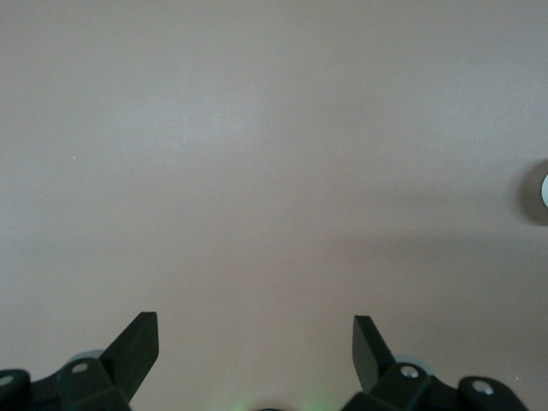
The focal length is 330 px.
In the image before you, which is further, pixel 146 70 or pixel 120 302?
pixel 120 302

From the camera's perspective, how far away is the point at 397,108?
578 mm

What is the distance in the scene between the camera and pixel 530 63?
0.550 metres

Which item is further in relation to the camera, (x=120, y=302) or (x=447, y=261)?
(x=120, y=302)

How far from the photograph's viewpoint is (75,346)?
2.301ft

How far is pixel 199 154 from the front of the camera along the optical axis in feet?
2.032

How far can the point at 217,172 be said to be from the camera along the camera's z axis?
62.1 centimetres

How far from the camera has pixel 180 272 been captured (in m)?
0.657

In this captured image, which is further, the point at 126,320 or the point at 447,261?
the point at 126,320

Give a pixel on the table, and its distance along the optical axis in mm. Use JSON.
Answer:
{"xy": [256, 338], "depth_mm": 663}

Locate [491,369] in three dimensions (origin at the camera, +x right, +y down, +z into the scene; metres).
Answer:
(0.410, 0.306, 0.627)

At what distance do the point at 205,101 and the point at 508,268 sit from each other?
63.0cm

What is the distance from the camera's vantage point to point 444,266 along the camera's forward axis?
0.610 m

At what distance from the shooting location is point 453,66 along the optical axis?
1.840 ft

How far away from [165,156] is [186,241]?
0.546 ft

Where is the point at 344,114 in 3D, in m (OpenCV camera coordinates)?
(0.120, -0.168, 0.587)

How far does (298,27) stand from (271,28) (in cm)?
4.8

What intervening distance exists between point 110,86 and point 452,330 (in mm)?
791
